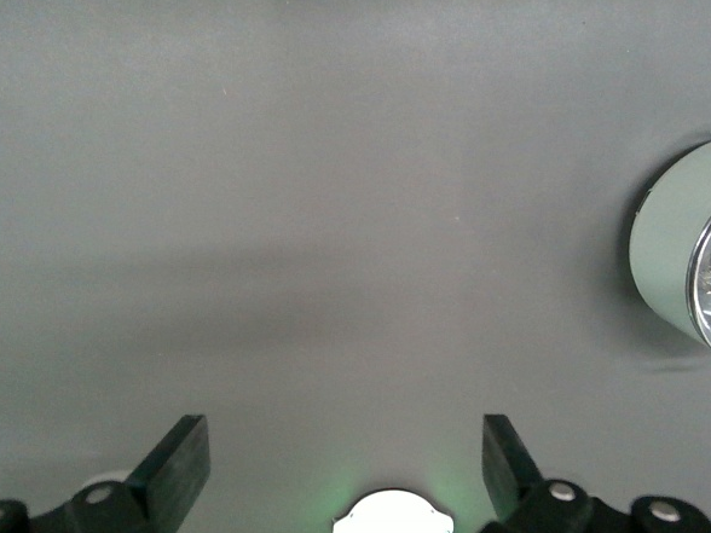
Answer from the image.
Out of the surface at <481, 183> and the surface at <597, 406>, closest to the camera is the surface at <481, 183>.
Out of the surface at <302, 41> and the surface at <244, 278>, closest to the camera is the surface at <302, 41>.
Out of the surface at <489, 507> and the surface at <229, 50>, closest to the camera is the surface at <229, 50>.
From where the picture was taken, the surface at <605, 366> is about 62.9 cm away.
